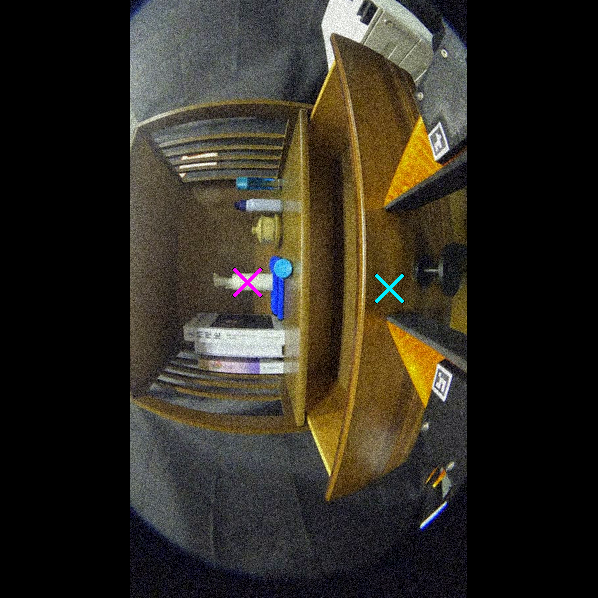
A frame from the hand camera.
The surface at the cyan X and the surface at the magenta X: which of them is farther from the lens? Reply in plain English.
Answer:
The surface at the magenta X is further.
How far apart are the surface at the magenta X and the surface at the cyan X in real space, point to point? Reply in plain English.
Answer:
roughly 0.431m
